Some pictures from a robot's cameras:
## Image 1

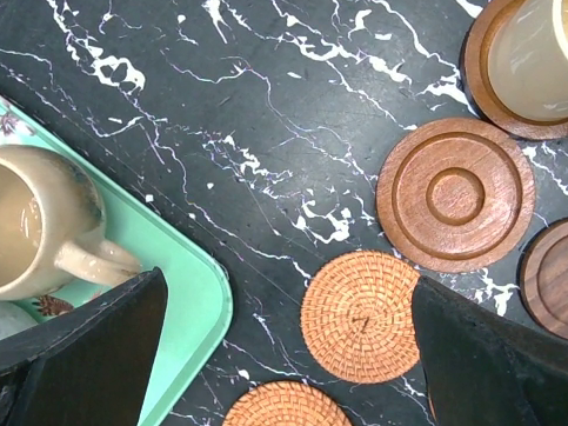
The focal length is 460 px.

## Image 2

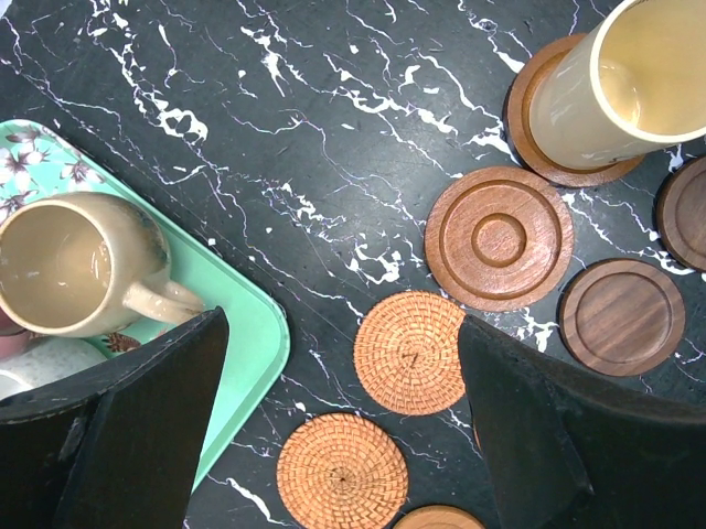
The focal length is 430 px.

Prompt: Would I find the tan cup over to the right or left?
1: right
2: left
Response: 2

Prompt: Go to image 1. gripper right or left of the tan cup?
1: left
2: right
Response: 2

